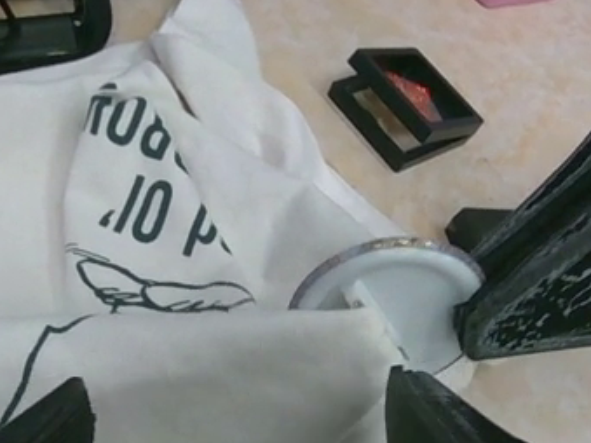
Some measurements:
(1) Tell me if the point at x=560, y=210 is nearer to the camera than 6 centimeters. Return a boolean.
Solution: False
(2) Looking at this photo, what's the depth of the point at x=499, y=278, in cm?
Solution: Close to 15.6 centimeters.
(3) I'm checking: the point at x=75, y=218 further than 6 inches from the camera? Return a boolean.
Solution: True
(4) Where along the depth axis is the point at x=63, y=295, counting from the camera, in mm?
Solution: Looks like 317 millimeters.
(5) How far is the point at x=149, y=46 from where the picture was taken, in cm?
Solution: I'd estimate 44.2 centimeters.
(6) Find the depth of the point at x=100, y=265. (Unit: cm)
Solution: Looks like 32.2 centimeters.
